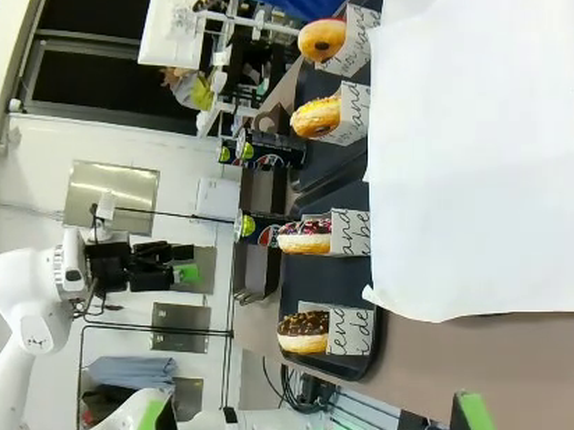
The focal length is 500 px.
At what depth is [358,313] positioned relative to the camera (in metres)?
0.552

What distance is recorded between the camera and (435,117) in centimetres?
40.7

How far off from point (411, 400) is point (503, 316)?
0.493 feet

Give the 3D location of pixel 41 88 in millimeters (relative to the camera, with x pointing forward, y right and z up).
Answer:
(3985, -2144, 1149)

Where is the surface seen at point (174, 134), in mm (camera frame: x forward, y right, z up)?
(4293, -973, 712)

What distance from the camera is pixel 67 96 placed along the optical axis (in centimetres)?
405.1

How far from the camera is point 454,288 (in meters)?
0.386

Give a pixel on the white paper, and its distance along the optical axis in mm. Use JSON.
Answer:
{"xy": [520, 130], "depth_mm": 328}

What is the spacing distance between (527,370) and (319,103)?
0.394 m

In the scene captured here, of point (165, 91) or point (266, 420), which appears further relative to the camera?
point (165, 91)

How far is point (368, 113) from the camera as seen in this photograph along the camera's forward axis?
572mm

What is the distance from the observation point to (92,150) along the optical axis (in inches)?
159.65

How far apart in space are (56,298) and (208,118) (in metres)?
2.752

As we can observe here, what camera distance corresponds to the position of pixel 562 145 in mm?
289

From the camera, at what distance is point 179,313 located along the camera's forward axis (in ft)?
13.288

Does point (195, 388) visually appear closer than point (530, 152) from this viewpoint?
No

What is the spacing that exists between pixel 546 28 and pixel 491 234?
0.165m

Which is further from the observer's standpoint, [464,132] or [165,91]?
[165,91]
